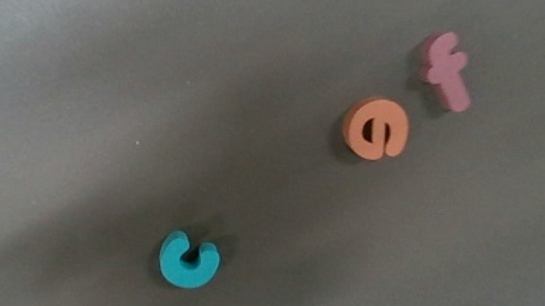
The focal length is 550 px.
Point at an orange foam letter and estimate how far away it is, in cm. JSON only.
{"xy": [379, 115], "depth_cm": 22.1}
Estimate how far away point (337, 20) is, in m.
0.21
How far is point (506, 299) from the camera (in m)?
0.26
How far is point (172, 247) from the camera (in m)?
0.23
